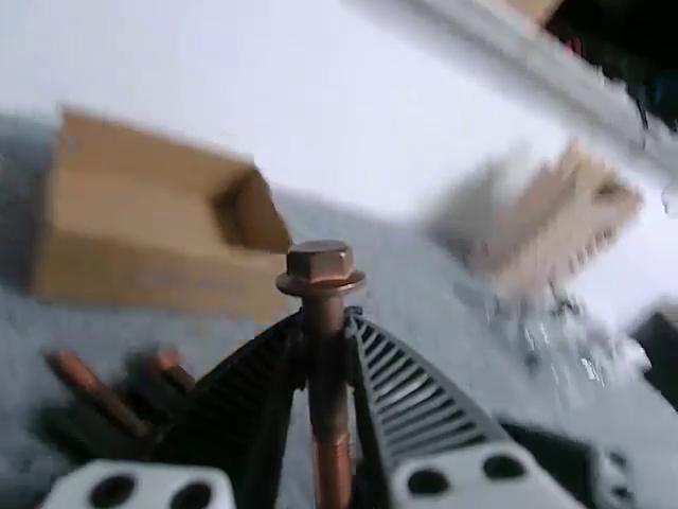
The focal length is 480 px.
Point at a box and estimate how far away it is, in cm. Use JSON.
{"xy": [159, 222], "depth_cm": 36.6}
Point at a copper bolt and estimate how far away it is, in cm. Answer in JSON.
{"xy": [65, 361], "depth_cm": 23.0}
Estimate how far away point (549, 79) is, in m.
0.63
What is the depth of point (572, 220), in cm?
70.3
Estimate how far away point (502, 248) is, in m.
0.74
